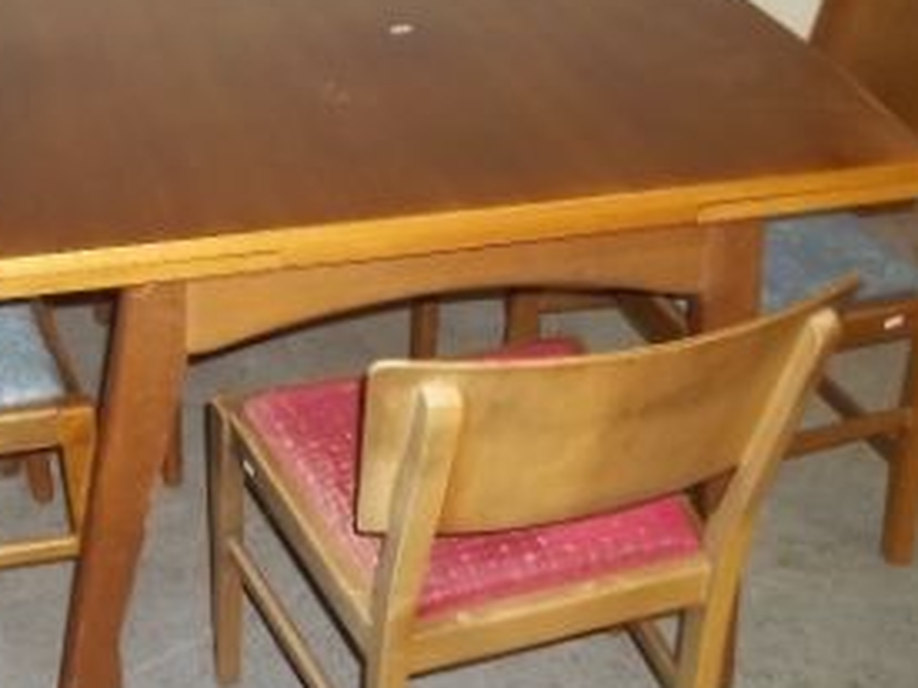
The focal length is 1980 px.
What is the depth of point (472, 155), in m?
1.85
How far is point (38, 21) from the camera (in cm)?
213.5
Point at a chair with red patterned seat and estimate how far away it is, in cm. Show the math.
Position in the image: (512, 539)
Endpoints: (218, 632), (786, 445)
Size in pixels = √((786 - 218)² + (632 - 445)²) = 598 px
Real size ≈ 52.4 cm
Depth = focal length · real size / size in pixels = 1980 · 52.4 / 598 = 173.5 cm
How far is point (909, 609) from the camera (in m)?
2.37
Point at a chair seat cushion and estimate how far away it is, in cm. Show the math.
Position in the image: (455, 559)
Endpoints: (255, 445), (696, 552)
Size in pixels = √((696 - 255)² + (552 - 445)²) = 454 px
Real size ≈ 43.2 cm
Depth = focal length · real size / size in pixels = 1980 · 43.2 / 454 = 188.4 cm
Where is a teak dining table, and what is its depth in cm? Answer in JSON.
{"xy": [358, 158], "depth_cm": 184.7}
